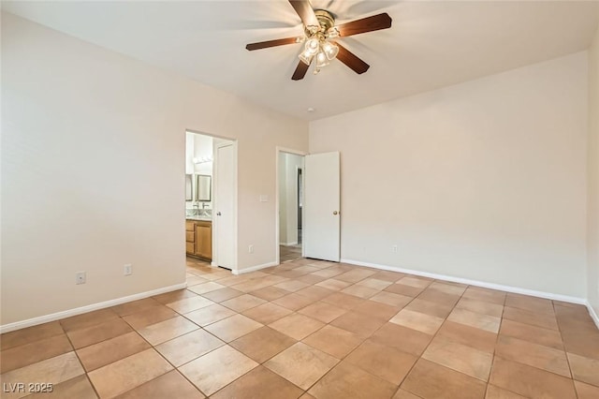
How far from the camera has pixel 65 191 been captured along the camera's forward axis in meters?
2.67

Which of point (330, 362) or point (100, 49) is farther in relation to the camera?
point (100, 49)

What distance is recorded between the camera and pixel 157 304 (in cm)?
300

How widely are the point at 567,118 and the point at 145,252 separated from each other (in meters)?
5.25

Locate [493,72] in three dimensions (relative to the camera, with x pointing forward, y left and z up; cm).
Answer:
(345, -252, 165)

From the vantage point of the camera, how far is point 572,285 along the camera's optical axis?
3088mm

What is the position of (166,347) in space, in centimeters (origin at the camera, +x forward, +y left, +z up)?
(213, 107, -119)

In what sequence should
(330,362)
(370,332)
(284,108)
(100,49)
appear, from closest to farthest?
(330,362) → (370,332) → (100,49) → (284,108)

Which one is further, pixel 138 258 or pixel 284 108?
pixel 284 108

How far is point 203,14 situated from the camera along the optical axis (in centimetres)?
237

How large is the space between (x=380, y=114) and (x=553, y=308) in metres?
3.43

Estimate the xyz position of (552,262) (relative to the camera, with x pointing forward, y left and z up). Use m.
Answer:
(3.18, -3.03, -0.76)

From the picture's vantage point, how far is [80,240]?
2752 millimetres

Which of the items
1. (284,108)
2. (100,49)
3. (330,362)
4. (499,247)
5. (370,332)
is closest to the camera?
(330,362)

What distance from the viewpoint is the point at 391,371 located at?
185cm

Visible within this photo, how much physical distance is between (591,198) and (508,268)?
45.8 inches

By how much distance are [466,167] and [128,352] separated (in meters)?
4.37

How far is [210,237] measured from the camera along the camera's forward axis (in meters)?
4.93

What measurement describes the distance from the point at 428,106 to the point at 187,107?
11.6 ft

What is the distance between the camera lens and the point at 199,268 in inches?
181

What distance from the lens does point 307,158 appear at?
546 centimetres

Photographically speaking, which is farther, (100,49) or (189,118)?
(189,118)

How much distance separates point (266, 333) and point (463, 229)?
309 cm
